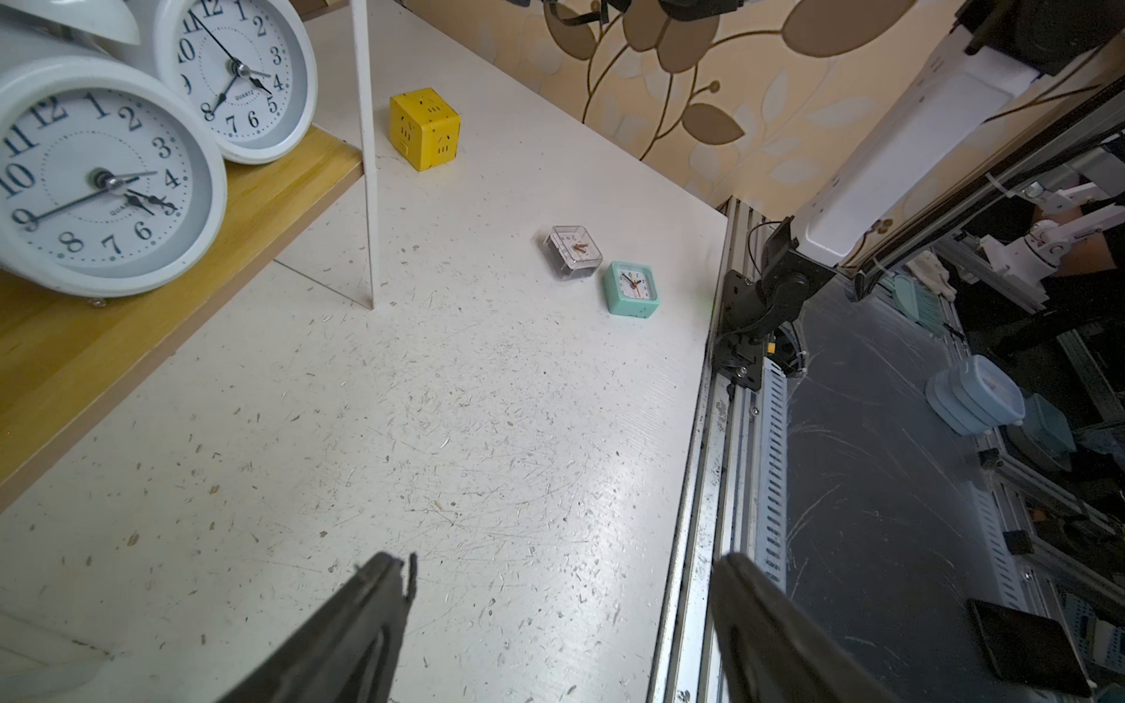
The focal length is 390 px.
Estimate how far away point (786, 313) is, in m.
0.471
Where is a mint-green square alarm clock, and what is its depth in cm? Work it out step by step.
Position in the image: (630, 284)
Endpoints: (604, 286), (657, 292)
Apparent size = √((657 − 604)² + (292 − 286)²) = 53 px
True size ≈ 6.9 cm
Depth = focal length × true size / apparent size = 390 × 6.9 / 53 = 50.8 cm
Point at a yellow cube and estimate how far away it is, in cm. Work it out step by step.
Position in the image: (423, 135)
Endpoints: (389, 137), (459, 121)
Apparent size = √((459 − 389)² + (137 − 121)²) = 72 px
True size ≈ 9.1 cm
Depth = focal length × true size / apparent size = 390 × 9.1 / 72 = 49.3 cm
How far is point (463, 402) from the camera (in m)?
0.372
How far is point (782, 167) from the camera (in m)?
0.697
